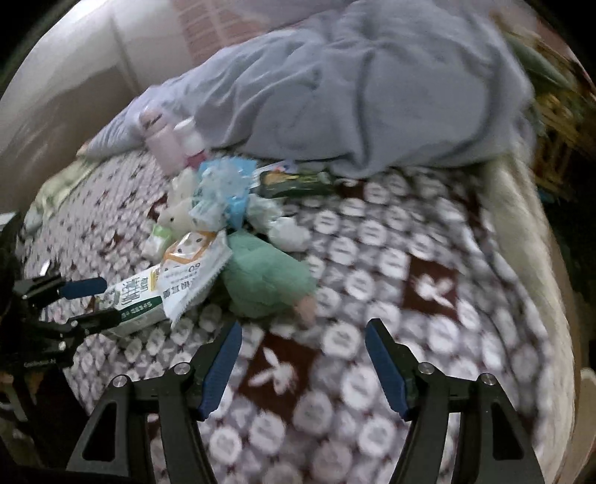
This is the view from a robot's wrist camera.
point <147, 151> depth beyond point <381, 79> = 426 mm
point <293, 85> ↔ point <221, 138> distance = 206 mm
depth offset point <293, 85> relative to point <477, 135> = 66 mm
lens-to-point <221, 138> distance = 370 mm
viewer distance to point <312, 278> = 165 mm
